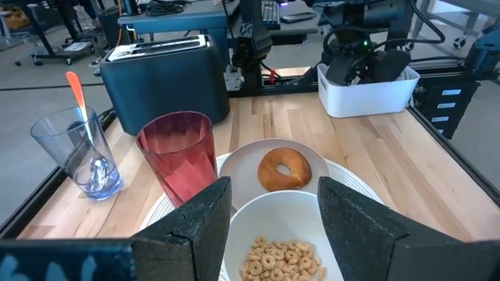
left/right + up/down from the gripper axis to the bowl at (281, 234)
2.7 cm to the right, 16.7 cm down
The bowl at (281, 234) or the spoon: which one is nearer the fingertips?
bowl
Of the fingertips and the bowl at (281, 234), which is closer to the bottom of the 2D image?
the bowl at (281, 234)
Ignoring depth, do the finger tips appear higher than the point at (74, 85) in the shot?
no
